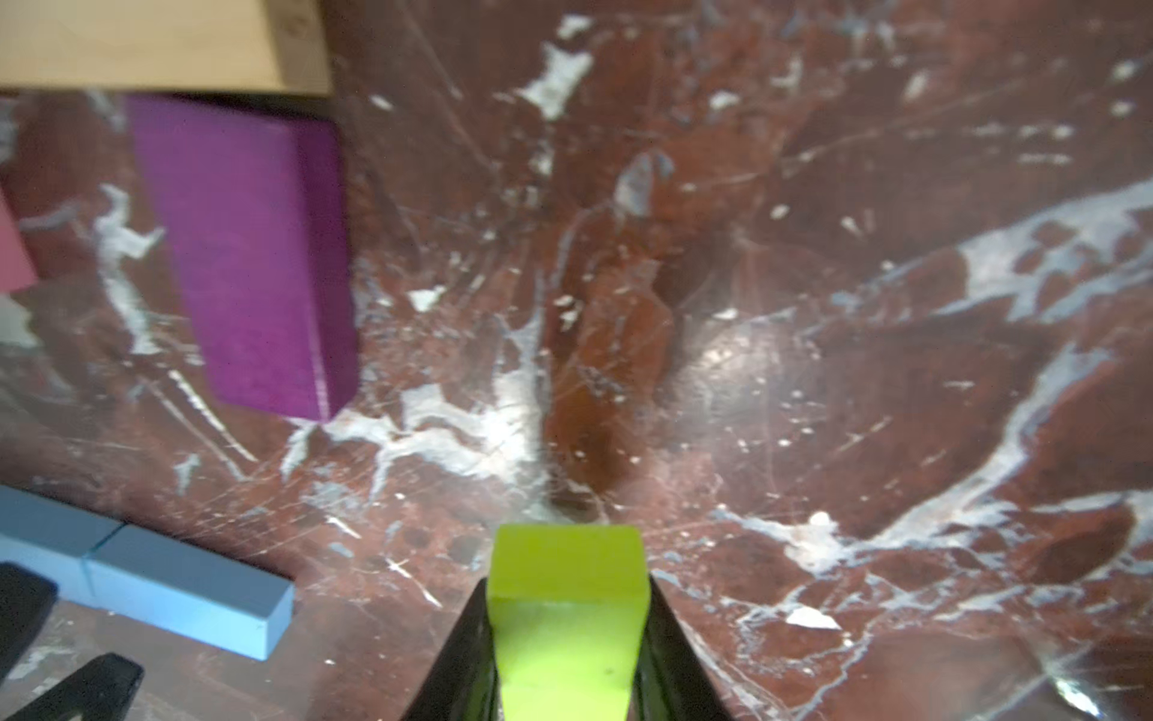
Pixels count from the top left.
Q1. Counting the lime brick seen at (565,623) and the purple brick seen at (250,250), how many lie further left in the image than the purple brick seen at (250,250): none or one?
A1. none

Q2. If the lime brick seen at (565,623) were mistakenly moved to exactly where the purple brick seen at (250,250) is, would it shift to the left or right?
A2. left

